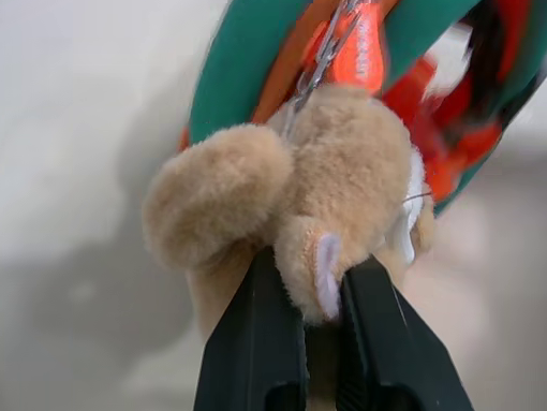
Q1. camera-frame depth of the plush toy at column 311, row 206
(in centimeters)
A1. 7.8 centimeters.

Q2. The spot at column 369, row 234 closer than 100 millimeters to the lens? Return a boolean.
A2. True

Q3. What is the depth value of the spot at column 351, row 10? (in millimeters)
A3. 114 millimeters.

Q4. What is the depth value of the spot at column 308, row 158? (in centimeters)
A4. 8.6 centimeters.

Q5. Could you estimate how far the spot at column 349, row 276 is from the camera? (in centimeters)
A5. 7.2 centimeters.

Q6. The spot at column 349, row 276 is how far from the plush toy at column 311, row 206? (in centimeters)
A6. 1.5 centimeters.

